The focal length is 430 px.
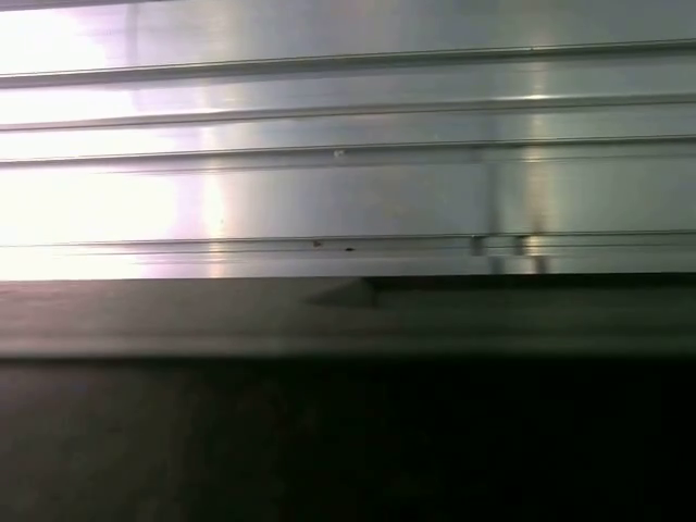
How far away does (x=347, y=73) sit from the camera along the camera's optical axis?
182 millimetres

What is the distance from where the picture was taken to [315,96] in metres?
0.185

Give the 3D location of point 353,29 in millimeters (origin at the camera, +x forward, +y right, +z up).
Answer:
(177, 2, 98)

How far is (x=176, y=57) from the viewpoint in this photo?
18.3cm

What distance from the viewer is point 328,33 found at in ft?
0.584

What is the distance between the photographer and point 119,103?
189mm

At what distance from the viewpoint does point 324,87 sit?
184mm

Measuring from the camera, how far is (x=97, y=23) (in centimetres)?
18.3

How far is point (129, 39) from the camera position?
0.600 feet

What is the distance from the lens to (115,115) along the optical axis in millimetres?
190
